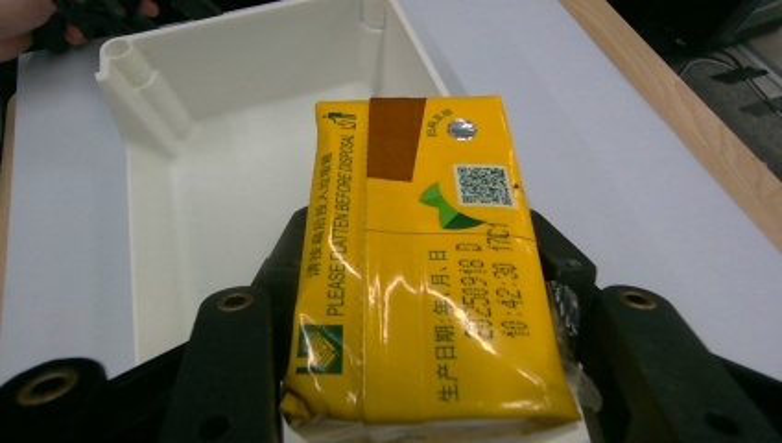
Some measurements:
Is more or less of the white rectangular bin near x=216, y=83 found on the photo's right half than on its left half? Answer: less
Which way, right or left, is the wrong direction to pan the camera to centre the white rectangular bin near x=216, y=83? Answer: right
